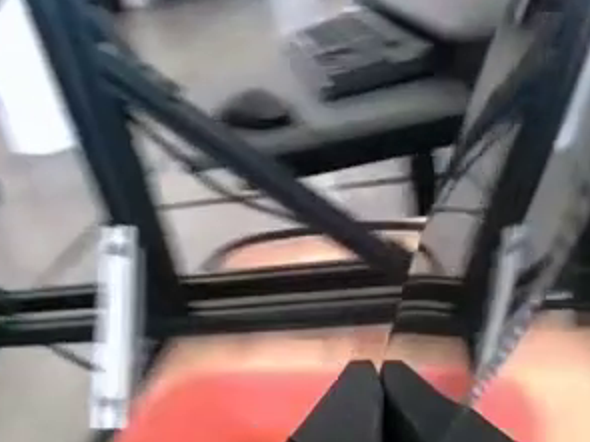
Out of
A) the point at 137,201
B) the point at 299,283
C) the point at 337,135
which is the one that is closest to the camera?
the point at 137,201

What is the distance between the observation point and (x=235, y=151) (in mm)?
491

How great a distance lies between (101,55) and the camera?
463mm

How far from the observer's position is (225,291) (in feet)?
1.911

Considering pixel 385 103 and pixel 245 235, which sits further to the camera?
pixel 385 103

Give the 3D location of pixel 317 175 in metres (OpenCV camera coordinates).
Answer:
(0.027, -0.053, 0.777)

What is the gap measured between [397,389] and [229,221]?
60.0cm

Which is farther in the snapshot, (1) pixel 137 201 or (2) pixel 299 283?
(2) pixel 299 283

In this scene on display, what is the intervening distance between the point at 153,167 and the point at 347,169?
0.334 metres

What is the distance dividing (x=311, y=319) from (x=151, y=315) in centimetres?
13.8

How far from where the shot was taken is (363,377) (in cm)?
9.2

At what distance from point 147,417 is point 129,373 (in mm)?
146

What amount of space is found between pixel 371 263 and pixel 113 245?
7.99 inches

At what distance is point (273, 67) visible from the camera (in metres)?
1.010

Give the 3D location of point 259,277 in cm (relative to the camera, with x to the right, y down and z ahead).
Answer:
(-3.2, 5.1, 58.1)

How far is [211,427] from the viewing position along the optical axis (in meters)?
0.365

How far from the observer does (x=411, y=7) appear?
0.952m

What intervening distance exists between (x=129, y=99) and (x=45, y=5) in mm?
79

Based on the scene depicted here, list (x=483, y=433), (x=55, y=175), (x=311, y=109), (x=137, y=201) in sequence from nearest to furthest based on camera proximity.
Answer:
(x=483, y=433), (x=137, y=201), (x=311, y=109), (x=55, y=175)

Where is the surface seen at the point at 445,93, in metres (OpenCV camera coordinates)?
(0.185, -0.155, 0.801)

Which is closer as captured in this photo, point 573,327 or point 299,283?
point 573,327

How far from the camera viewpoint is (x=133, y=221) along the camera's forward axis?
51.9 centimetres

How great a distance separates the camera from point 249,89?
2.935ft
